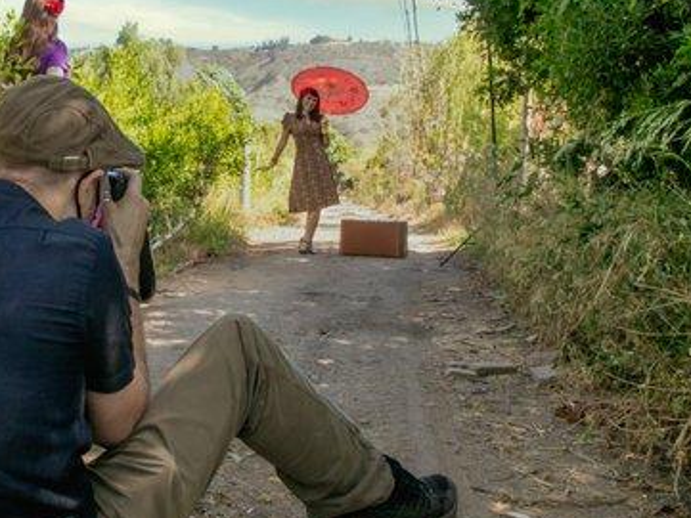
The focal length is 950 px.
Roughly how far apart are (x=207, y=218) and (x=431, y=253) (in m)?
2.62

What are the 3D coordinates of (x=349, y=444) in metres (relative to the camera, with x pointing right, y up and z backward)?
(0.01, -0.55, -2.83)

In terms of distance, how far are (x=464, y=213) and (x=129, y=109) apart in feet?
17.5

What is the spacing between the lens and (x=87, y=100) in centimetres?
211

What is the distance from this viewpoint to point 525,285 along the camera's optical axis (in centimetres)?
650

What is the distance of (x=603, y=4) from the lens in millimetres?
5586

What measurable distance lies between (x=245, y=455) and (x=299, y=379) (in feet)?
4.54

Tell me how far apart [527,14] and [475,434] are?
4.77 m

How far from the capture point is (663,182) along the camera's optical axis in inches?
190

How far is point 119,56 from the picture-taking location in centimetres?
962

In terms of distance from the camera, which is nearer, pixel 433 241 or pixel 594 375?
pixel 594 375

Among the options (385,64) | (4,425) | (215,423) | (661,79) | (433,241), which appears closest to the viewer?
(4,425)

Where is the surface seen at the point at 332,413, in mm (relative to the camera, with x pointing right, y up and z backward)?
(-41, -454, -2778)

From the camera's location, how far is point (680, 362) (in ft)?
12.9

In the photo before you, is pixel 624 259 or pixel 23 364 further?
pixel 624 259

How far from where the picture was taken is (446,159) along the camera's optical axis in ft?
54.5

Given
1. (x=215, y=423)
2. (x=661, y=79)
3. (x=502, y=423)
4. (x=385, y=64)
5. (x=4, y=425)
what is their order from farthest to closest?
(x=385, y=64) > (x=661, y=79) > (x=502, y=423) > (x=215, y=423) > (x=4, y=425)

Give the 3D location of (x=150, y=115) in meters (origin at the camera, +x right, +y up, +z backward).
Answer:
(-1.91, 1.41, -9.14)

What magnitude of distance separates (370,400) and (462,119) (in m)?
11.2

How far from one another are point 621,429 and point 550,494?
0.53m

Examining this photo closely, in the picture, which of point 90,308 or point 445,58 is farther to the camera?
point 445,58

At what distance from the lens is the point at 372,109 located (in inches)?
1500

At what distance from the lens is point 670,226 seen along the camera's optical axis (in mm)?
4402
